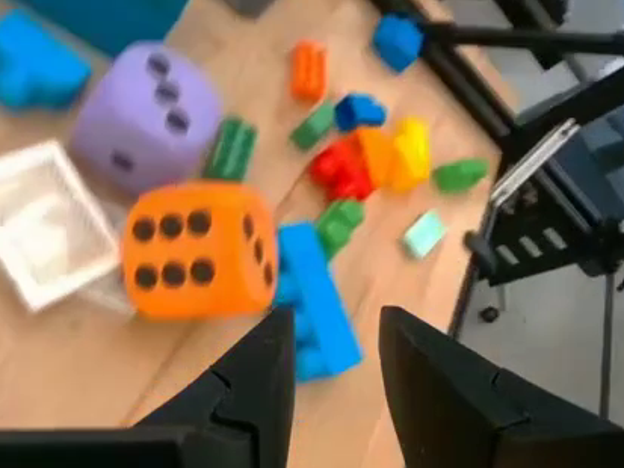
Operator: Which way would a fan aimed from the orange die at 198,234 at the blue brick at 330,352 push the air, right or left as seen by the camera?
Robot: right
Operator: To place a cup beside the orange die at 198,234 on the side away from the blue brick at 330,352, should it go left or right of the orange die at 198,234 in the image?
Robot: left
